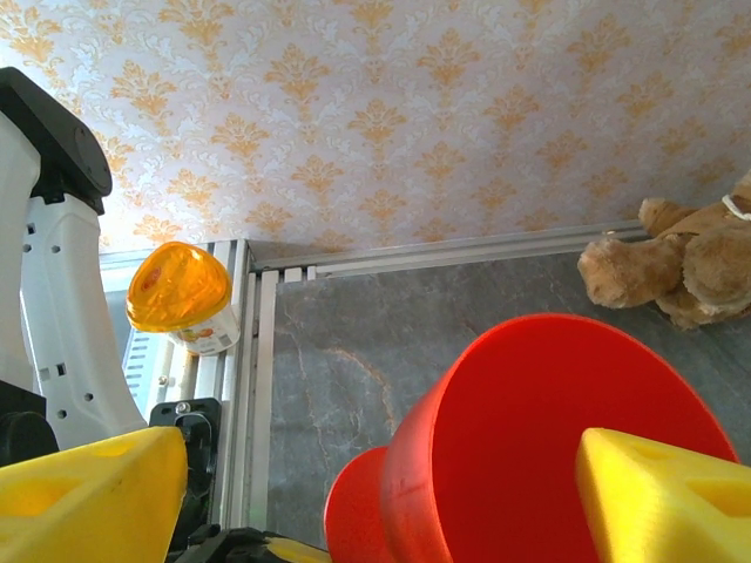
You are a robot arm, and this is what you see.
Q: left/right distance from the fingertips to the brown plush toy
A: right 25.8 cm
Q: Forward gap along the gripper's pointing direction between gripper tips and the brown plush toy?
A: about 27.3 cm
